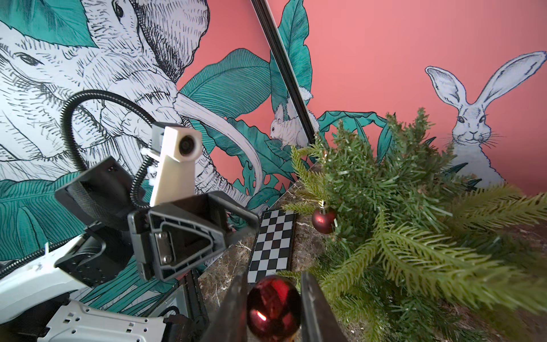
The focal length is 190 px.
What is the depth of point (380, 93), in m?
0.535
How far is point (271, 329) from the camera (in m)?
0.077
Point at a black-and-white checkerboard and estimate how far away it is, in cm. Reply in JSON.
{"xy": [272, 248], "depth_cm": 59.7}
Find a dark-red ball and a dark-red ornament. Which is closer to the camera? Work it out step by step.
Dark-red ball: pixel (323, 216), depth: about 19.3 cm
Dark-red ornament: pixel (274, 303), depth: about 8.2 cm
Depths: 8.2 < 19.3
Closer: dark-red ornament
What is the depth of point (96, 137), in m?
0.508
